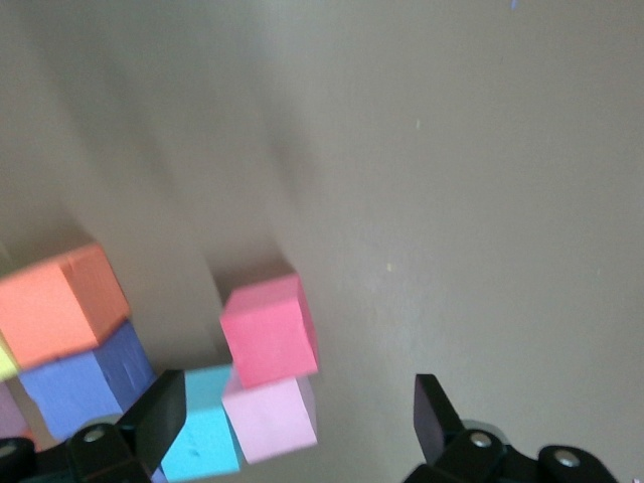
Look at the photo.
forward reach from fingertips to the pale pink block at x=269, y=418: 11.7 centimetres
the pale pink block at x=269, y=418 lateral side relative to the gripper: left
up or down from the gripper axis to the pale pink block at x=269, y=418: down
